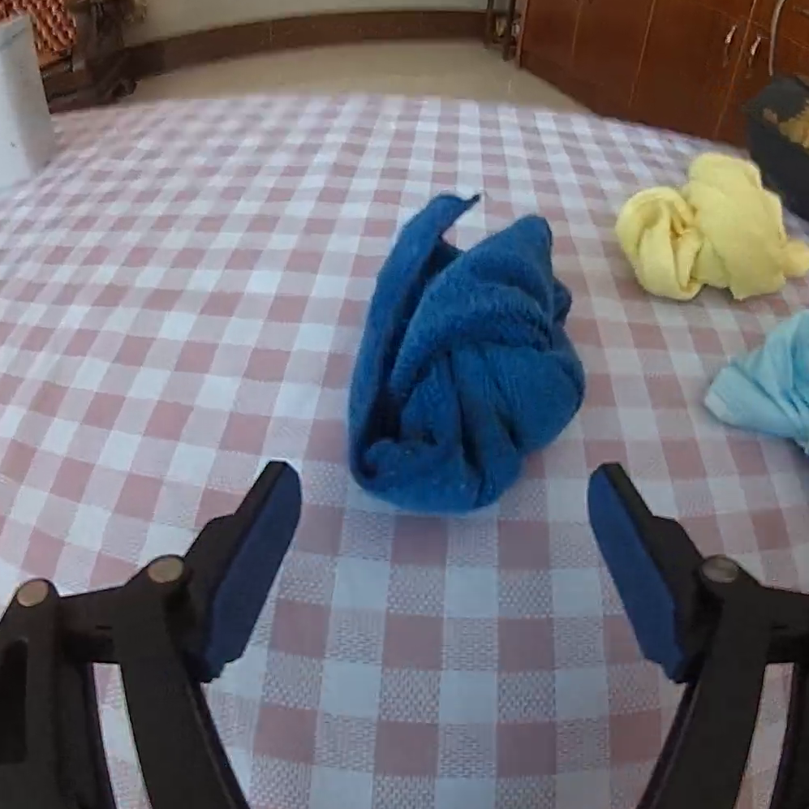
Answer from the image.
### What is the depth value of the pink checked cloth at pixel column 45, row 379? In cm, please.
15 cm.

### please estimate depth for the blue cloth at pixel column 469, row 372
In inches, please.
I'd estimate 5 in.

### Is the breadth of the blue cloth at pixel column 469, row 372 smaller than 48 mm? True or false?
false

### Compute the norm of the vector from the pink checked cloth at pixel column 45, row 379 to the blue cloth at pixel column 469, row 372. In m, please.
It's about 0.17 m.

